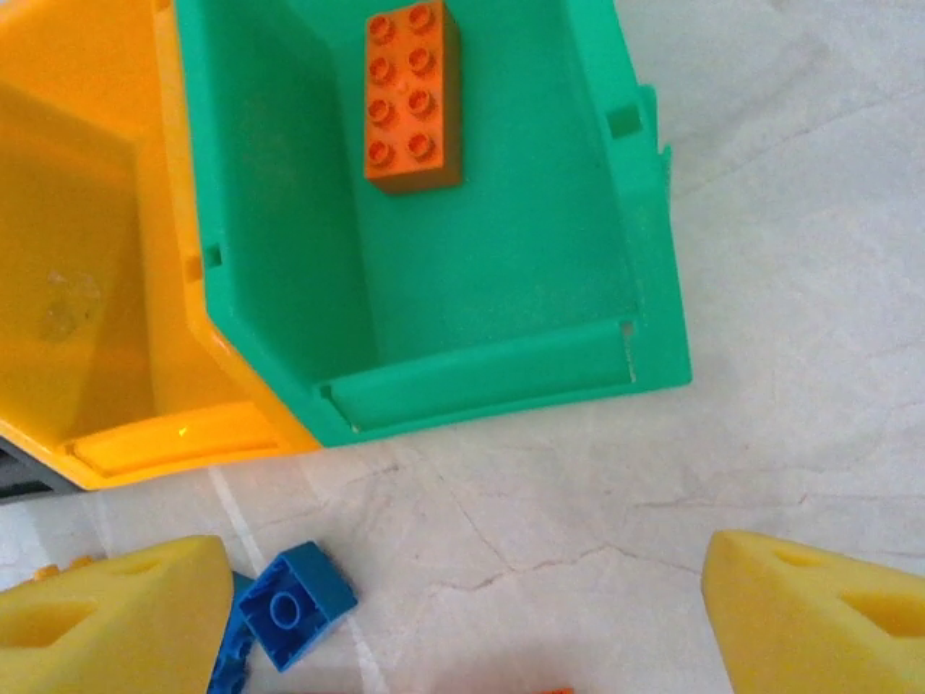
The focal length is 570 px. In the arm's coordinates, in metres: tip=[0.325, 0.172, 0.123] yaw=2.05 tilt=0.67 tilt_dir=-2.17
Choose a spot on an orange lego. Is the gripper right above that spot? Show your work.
Orange lego: at (412, 96)
Where the gripper would land: (578, 486)
Gap right in the image ~ -0.047 m
Gap up in the image ~ 0.137 m
Image right, in the arm's axes = (cos(yaw), sin(yaw)) = (cos(2.05), sin(2.05)) = (-0.461, 0.887)
Image up, in the arm's axes = (-sin(yaw), cos(yaw)) = (-0.887, -0.461)
Move = gap right * image right + gap up * image up = -0.047 * (-0.461, 0.887) + 0.137 * (-0.887, -0.461) = (-0.100, -0.105) m
Goal = tip + move = (0.325, 0.172) + (-0.100, -0.105) = (0.225, 0.067) m
Distance to move = sqrt((-0.100)**2 + (-0.105)**2) = 0.145 m
Lined up (within 0.02 m)? 0.145 >= 0.02, so no
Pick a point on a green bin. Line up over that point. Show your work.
Green bin: at (506, 276)
Where the gripper would land: (578, 486)
Gap right in the image ~ -0.021 m
Gap up in the image ~ 0.074 m
Image right, in the arm's axes = (cos(yaw), sin(yaw)) = (cos(2.05), sin(2.05)) = (-0.461, 0.887)
Image up, in the arm's axes = (-sin(yaw), cos(yaw)) = (-0.887, -0.461)
Move = gap right * image right + gap up * image up = -0.021 * (-0.461, 0.887) + 0.074 * (-0.887, -0.461) = (-0.056, -0.053) m
Goal = tip + move = (0.325, 0.172) + (-0.056, -0.053) = (0.269, 0.119) m
Distance to move = sqrt((-0.056)**2 + (-0.053)**2) = 0.077 m
Lined up before the move (within 0.02 m)? 0.077 >= 0.02, so no
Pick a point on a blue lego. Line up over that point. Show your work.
Blue lego: at (297, 606)
Where the gripper would land: (578, 486)
Gap right in the image ~ -0.100 m
Gap up in the image ~ -0.044 m
Image right, in the arm's axes = (cos(yaw), sin(yaw)) = (cos(2.05), sin(2.05)) = (-0.461, 0.887)
Image up, in the arm's axes = (-sin(yaw), cos(yaw)) = (-0.887, -0.461)
Move = gap right * image right + gap up * image up = -0.100 * (-0.461, 0.887) + (-0.044) * (-0.887, -0.461) = (0.085, -0.068) m
Goal = tip + move = (0.325, 0.172) + (0.085, -0.068) = (0.410, 0.104) m
Distance to move = sqrt(0.085**2 + (-0.068)**2) = 0.109 m
Lined up before the move (within 0.02 m)? 0.109 >= 0.02, so no
